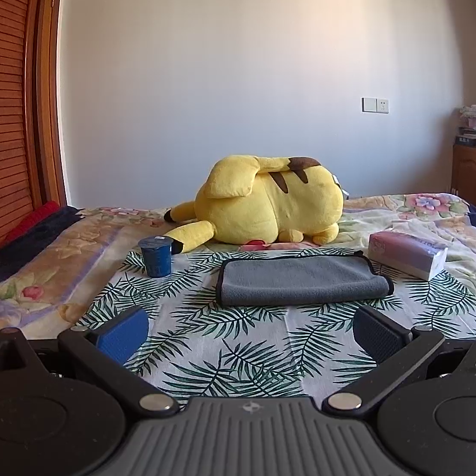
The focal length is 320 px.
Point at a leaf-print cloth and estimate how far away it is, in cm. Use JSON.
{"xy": [241, 349], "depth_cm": 39.6}
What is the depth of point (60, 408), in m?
0.05
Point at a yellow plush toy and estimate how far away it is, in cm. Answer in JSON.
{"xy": [271, 206], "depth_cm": 80.2}
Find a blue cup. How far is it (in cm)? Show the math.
Position in the image: (156, 257)
Endpoints: (142, 254), (172, 259)
Size in the image = sqrt((172 - 142)^2 + (259 - 254)^2) = 30 px
Real size: about 5.9 cm
Distance = focal length * real size / size in the image = 320 * 5.9 / 30 = 62.9 cm
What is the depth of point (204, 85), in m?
1.65
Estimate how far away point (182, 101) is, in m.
1.68
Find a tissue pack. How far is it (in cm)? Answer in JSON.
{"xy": [408, 255], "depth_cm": 57.6}
